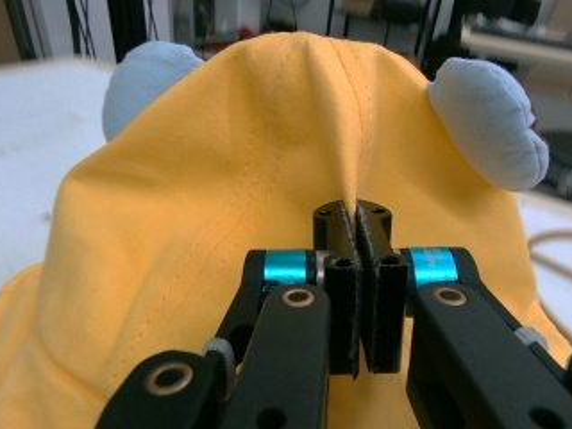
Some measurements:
[request] The blue ears at (x=488, y=111) vs the yellow hat at (x=226, y=179), which is nearer the lens?
[reply] Between the blue ears at (x=488, y=111) and the yellow hat at (x=226, y=179), the one more in the foreground is the blue ears.
[request] Which lies at a shorter distance from the camera: the point at (x=562, y=117) or the point at (x=249, y=229)?
[reply] Comparing how far the point at (x=562, y=117) and the point at (x=249, y=229) are from the camera, the nearer is the point at (x=249, y=229).
[request] Looking at this photo, is the point at (x=342, y=134) farther from the camera than the point at (x=20, y=227)? Answer yes or no.
[reply] No
[request] depth check: the point at (x=551, y=83) beyond the point at (x=115, y=233)? Answer yes or no.
[reply] Yes
